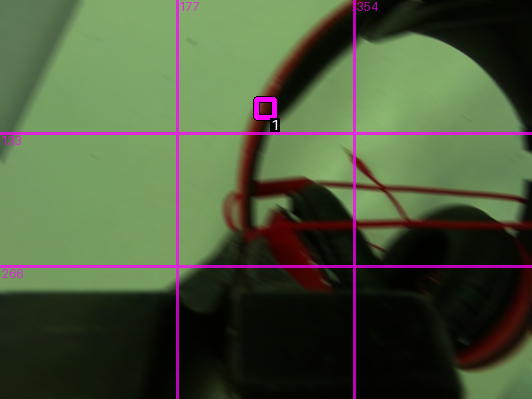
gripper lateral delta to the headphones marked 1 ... Right by 8 mm
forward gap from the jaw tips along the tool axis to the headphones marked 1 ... 40 mm
